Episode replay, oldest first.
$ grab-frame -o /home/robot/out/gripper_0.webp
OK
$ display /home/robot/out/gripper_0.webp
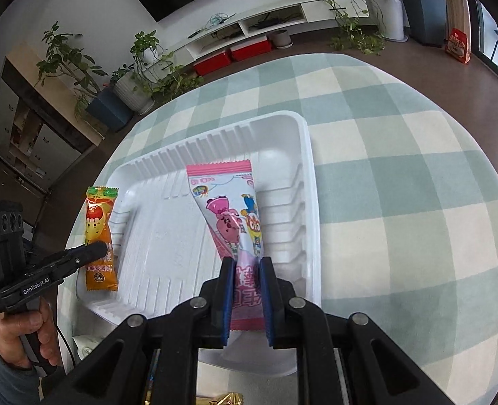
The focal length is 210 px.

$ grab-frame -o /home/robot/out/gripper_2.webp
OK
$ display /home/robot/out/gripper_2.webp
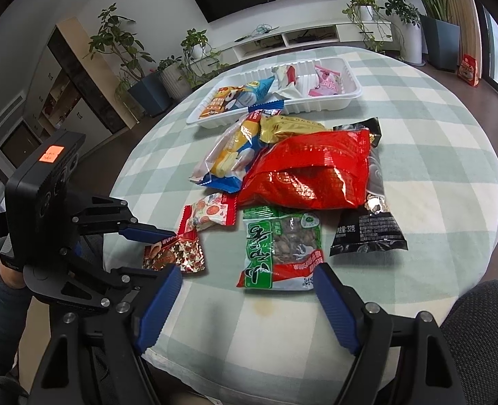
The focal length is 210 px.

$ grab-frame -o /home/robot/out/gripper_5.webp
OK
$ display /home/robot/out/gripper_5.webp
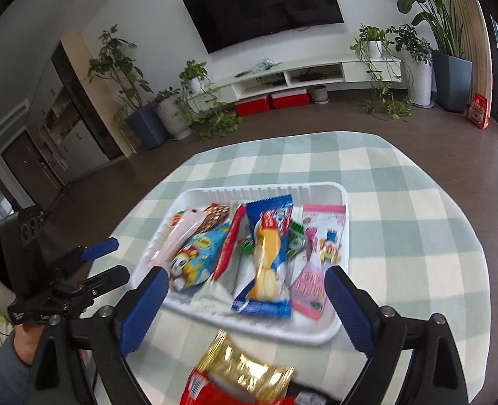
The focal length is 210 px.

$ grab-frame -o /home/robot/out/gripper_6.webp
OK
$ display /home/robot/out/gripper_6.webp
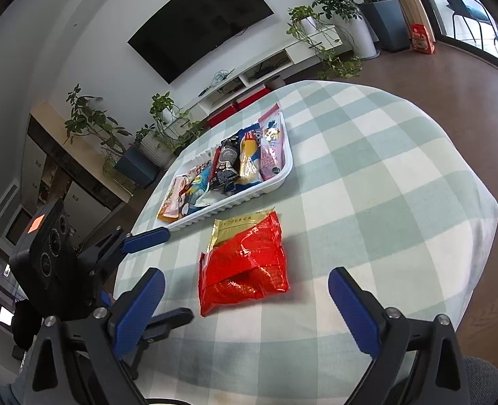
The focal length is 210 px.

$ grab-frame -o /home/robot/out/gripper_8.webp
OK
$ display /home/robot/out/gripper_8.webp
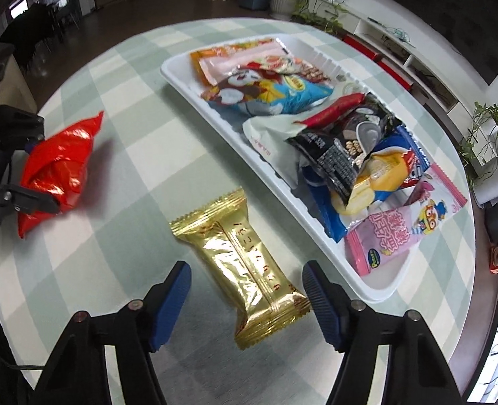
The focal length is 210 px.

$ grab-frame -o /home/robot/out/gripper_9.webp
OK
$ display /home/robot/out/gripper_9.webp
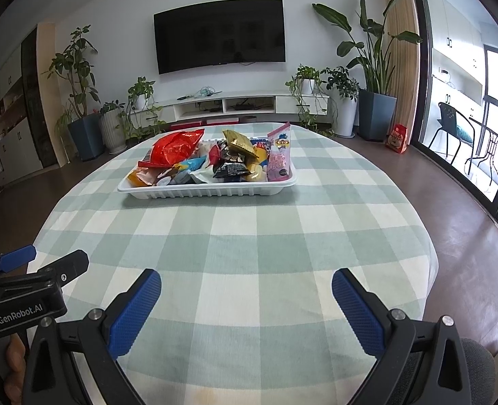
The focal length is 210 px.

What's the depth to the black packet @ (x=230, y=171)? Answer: 11.1 inches, roughly.
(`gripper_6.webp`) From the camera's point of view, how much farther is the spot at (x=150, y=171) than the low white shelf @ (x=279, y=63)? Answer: My estimate is 27.6 inches.
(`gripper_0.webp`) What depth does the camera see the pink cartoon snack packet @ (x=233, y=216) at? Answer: About 4.3 inches.
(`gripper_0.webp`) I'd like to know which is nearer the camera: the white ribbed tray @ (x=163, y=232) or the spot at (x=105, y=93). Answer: The white ribbed tray @ (x=163, y=232) is the nearer one.
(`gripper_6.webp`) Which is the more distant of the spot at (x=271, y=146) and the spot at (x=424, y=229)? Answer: Probably the spot at (x=271, y=146).
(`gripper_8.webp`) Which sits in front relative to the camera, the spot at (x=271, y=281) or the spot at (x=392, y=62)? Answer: The spot at (x=271, y=281) is nearer the lens.
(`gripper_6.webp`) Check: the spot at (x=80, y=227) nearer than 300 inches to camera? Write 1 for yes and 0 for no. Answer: 1
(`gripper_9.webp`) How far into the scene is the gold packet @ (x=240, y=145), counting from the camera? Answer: Approximately 11.7 inches.
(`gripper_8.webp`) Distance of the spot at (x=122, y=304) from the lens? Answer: Estimated at 4.0 inches.
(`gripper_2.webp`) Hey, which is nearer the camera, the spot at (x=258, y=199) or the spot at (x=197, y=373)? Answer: The spot at (x=197, y=373) is nearer.
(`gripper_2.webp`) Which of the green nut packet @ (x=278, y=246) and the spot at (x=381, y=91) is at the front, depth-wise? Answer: The green nut packet @ (x=278, y=246) sits closer.
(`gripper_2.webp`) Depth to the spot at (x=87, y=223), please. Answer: About 6.0 inches from the camera.
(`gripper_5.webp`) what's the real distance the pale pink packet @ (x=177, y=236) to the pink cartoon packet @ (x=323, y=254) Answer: About 7.5 inches, straight-line.
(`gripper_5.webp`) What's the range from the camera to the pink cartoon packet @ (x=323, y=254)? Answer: 7.4 inches from the camera.
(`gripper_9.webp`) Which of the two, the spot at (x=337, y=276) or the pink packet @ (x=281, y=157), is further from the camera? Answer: The pink packet @ (x=281, y=157) is further.
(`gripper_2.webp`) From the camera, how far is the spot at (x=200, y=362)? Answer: It's 4.6 inches away.
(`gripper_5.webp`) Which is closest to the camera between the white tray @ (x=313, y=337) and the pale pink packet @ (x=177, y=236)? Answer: The white tray, it seems.
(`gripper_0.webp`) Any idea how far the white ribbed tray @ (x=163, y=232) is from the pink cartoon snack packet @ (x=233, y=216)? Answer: I'd say 4.8 inches.
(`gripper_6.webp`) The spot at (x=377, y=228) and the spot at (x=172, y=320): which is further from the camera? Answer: My answer is the spot at (x=377, y=228).
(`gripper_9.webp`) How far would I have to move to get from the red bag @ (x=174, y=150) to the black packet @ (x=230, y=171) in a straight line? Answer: 4.3 inches
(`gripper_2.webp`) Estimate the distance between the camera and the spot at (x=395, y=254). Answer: About 4.6 inches from the camera.
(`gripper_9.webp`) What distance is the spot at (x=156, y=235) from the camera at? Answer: The spot at (x=156, y=235) sits about 9.2 inches away.
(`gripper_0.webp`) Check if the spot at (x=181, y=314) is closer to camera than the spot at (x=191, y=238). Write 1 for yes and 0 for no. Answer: 1
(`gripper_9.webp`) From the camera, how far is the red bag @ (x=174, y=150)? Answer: About 12.5 inches from the camera.
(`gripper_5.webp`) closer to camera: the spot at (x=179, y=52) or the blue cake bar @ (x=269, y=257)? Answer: The blue cake bar @ (x=269, y=257) is closest.
